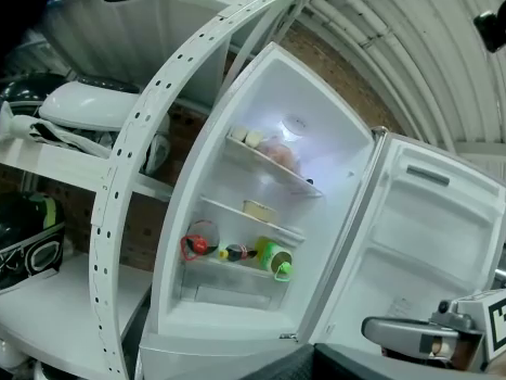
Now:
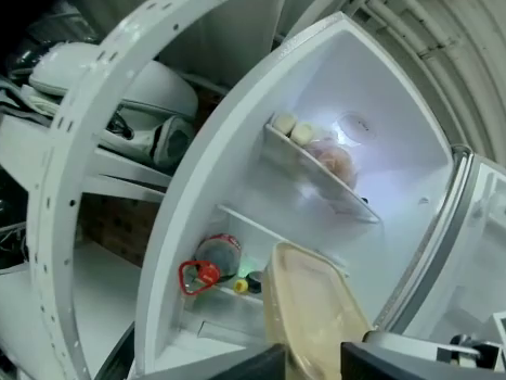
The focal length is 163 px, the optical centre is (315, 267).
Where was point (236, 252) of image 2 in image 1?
[216, 230]
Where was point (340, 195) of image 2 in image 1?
[290, 179]
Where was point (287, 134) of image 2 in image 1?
[242, 140]
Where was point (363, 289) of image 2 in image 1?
[314, 246]
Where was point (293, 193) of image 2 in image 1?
[254, 182]
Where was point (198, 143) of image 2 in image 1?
[191, 159]
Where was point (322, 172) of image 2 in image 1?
[272, 164]
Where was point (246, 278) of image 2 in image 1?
[226, 249]
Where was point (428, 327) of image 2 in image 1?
[357, 262]
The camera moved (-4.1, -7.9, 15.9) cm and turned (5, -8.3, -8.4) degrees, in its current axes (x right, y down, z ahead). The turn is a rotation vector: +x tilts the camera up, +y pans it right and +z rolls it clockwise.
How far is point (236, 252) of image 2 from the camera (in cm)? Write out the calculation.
Match in image 1: (216, 230)
Lens distortion: too large to triangulate
Estimated depth ≈ 36.6 cm
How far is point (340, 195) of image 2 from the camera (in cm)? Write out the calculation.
Match in image 1: (290, 179)
Lens distortion: too large to triangulate
Estimated depth ≈ 49.1 cm
